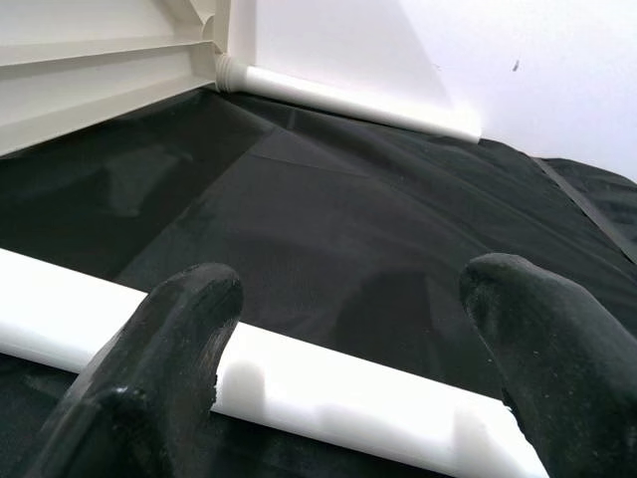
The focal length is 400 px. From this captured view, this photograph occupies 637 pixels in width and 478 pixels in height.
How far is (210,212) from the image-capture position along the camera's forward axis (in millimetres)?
256

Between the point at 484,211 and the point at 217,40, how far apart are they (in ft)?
1.315

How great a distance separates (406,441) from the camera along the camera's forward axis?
5.58 inches

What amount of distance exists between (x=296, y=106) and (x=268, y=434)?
446 mm

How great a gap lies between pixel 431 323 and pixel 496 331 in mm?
107

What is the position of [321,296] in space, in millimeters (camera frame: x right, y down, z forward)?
(2, 31, 196)

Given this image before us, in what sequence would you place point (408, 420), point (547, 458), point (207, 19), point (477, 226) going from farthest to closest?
point (207, 19) → point (477, 226) → point (408, 420) → point (547, 458)

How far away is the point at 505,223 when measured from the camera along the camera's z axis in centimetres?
33.3

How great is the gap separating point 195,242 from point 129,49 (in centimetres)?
24.9

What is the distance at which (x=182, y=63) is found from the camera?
1.568 feet

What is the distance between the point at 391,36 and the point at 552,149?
259mm

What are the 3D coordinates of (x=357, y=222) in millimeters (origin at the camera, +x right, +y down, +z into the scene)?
(27, -7, 275)

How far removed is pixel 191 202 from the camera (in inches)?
10.37

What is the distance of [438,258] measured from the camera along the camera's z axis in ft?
0.820

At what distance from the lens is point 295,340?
16.5 centimetres

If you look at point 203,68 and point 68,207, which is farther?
point 203,68

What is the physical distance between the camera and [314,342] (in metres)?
0.166

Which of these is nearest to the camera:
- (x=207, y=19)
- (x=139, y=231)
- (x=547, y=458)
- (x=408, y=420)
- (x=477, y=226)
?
(x=547, y=458)

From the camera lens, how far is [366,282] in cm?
21.3

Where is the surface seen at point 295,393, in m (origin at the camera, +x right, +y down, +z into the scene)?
(-0.008, 0.059, 0.148)

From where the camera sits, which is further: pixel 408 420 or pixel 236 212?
pixel 236 212

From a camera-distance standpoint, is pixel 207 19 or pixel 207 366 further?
pixel 207 19

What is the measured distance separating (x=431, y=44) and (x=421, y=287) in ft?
1.357
